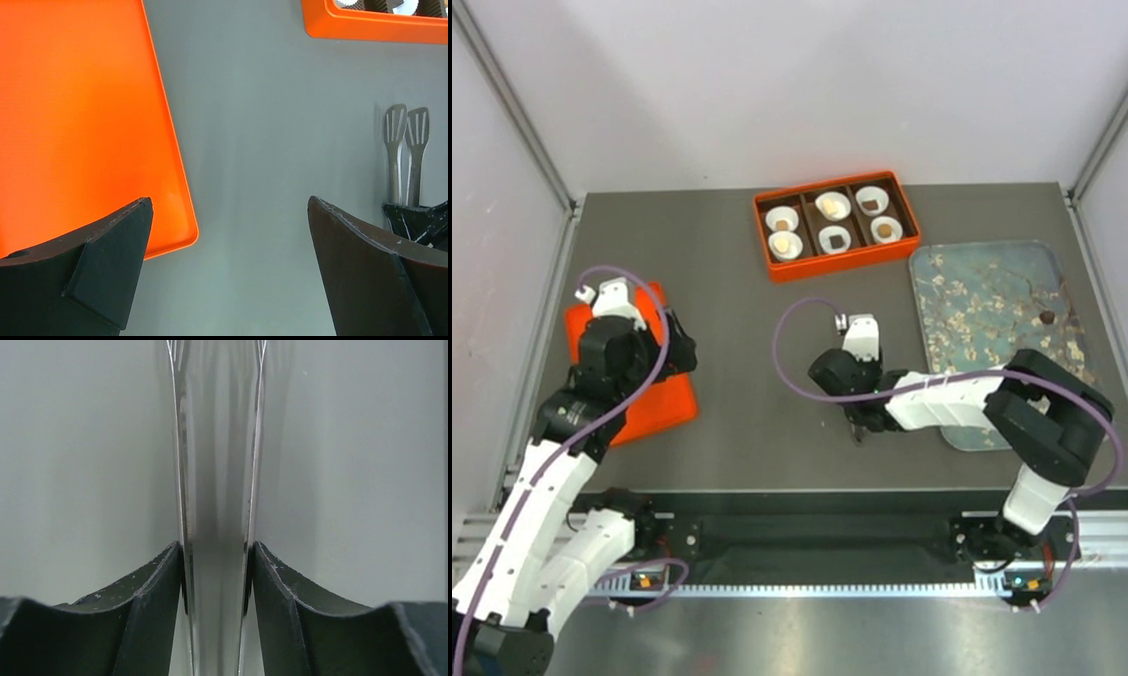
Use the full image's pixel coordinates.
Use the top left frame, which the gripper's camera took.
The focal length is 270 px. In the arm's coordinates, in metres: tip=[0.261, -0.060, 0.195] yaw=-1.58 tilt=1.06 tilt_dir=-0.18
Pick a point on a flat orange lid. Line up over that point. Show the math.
Flat orange lid: pixel (78, 119)
Where the gripper would land: (186, 208)
Error right in the image ≈ -0.123 m
Error up in the image ≈ 0.096 m
Image right, in the arm's axes = (cos(yaw), sin(yaw)) = (cos(-1.58), sin(-1.58)) = (-0.009, -1.000)
Image up, in the arm's axes = (-sin(yaw), cos(yaw)) = (1.000, -0.009)
Move = error right × image right + error up × image up = -0.123 × (-0.009, -1.000) + 0.096 × (1.000, -0.009) = (0.097, 0.122) m
Target = tip + move = (0.261, -0.060) + (0.097, 0.122) = (0.358, 0.062) m
Length of the move = √(0.097² + 0.122²) = 0.156 m
Lined up to begin with (within 0.02 m)? 0.156 ≥ 0.02, so no
